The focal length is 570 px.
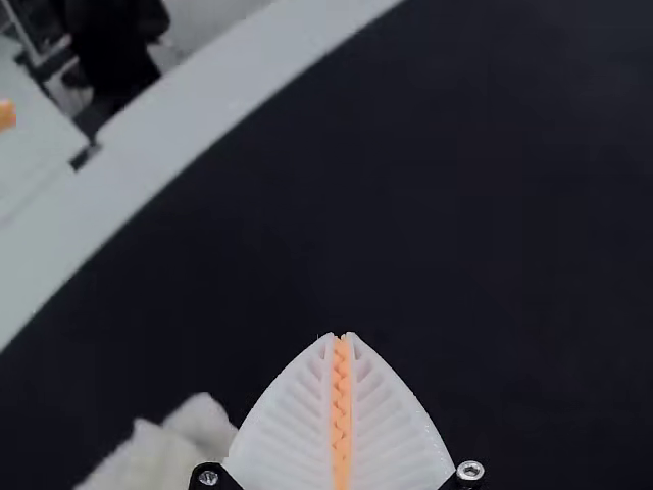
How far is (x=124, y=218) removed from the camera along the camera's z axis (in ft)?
1.52

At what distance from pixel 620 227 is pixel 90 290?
400 mm

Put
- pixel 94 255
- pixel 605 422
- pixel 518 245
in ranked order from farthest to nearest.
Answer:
pixel 94 255 → pixel 518 245 → pixel 605 422

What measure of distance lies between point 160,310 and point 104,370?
6.2cm

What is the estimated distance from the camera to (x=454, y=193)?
377mm

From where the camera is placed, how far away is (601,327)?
0.28 meters

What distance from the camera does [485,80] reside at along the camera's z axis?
0.45 meters

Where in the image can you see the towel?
[168, 449]

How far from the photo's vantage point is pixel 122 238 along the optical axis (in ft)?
1.49

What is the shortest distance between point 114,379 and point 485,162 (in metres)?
0.30

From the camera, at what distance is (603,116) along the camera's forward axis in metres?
0.38

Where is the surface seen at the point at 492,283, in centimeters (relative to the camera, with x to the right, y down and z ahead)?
(9.4, 1.6, 32.4)

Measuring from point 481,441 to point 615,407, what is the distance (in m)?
0.07

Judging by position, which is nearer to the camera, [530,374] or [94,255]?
[530,374]

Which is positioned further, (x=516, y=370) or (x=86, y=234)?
(x=86, y=234)

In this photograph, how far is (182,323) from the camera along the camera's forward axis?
37.2 centimetres

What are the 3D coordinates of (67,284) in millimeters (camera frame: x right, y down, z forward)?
(-231, 24, 438)

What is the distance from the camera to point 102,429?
0.33 metres
